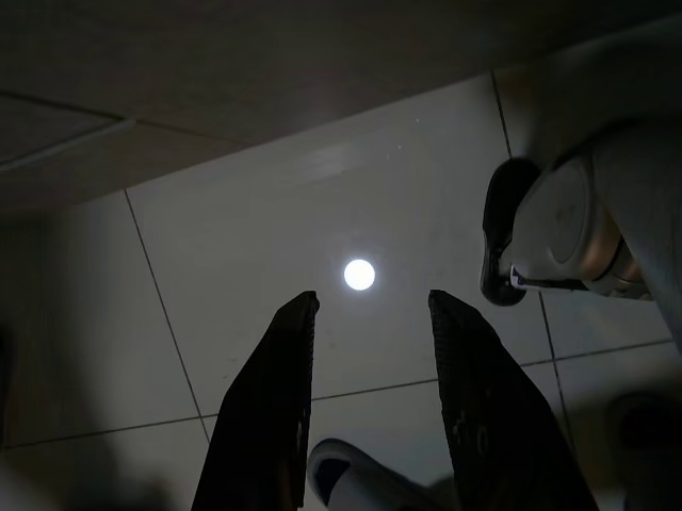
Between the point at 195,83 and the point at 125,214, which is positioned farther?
the point at 125,214

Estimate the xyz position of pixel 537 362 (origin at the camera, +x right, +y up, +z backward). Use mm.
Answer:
(286, -153, -617)

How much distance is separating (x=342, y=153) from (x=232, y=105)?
0.268m

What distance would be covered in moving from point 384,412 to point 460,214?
0.336m

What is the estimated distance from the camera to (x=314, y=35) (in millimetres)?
242

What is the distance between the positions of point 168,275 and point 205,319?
0.096m

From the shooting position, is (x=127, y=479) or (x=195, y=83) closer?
(x=195, y=83)

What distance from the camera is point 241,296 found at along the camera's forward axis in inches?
27.01

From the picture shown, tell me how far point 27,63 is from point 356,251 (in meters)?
0.480

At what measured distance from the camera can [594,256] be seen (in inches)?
8.92

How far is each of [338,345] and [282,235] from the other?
19.3 cm

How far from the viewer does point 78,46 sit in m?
0.184

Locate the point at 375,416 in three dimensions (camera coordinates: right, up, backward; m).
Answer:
(0.053, -0.257, -0.683)

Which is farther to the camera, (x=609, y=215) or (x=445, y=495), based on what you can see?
(x=445, y=495)

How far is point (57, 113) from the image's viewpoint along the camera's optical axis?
0.845ft

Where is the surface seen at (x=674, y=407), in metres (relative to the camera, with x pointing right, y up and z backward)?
(0.465, -0.209, -0.586)

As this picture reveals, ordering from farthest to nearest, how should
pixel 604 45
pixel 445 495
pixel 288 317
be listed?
pixel 445 495 → pixel 604 45 → pixel 288 317

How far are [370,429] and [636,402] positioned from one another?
0.391 metres

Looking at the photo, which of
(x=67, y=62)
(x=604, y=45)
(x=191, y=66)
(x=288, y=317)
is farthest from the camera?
(x=604, y=45)

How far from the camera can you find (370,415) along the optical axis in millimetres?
684

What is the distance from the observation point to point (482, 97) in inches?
21.96

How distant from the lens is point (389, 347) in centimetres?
65.7

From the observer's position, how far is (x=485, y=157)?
0.575 metres
